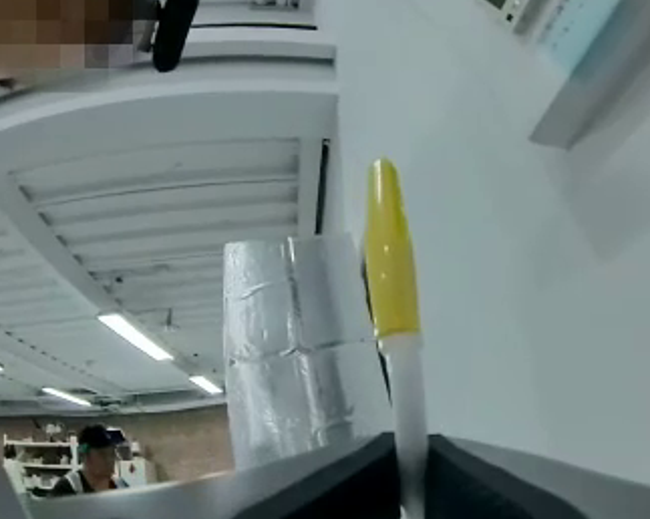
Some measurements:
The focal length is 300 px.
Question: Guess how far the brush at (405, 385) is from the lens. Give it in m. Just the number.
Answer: 0.09

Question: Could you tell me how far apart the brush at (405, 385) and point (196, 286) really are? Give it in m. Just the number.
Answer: 2.95

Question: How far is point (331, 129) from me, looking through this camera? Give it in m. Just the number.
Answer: 1.38

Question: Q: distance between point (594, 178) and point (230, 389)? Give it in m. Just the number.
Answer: 0.73

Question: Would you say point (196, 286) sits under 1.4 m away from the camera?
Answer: No

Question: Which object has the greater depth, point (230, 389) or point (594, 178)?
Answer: point (230, 389)

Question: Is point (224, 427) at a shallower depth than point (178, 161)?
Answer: No

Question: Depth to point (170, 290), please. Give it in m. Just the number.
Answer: 2.75

